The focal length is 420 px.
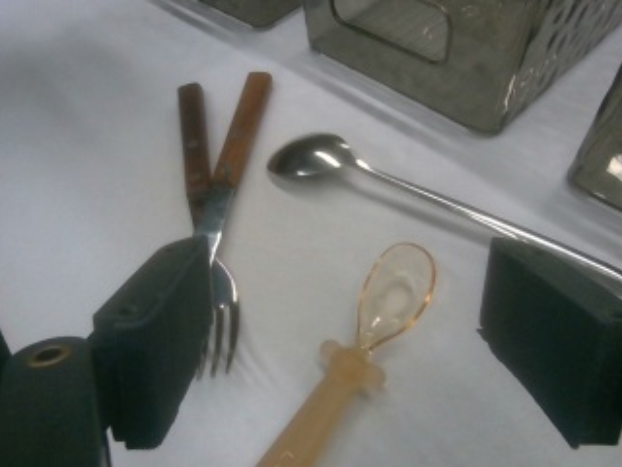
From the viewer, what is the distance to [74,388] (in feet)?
0.186

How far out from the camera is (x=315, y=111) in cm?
26.1

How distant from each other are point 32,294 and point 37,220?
1.96 inches

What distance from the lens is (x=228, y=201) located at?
0.216m

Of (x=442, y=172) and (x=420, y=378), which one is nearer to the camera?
(x=420, y=378)

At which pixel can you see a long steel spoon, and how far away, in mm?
[440, 199], 204 mm

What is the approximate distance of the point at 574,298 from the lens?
0.237ft

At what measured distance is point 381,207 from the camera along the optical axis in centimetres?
21.2

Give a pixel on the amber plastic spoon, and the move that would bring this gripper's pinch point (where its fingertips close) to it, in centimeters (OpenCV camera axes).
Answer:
[383,300], offset (2.3, 2.2, 7.1)

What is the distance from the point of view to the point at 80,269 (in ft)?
0.696

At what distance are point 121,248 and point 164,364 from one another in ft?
0.532

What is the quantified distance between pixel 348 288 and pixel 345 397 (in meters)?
0.050

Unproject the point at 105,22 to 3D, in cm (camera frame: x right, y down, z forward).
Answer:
(-17.6, -18.2, 36.0)

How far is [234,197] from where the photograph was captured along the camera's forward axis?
0.729 ft

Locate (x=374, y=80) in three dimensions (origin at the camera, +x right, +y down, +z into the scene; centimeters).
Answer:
(4.0, -9.7, 26.9)

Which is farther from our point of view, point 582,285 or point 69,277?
point 69,277

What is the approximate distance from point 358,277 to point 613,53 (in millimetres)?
220

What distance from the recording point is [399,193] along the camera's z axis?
216 mm

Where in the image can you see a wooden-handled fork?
[214, 283]

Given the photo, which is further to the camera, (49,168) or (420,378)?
(49,168)
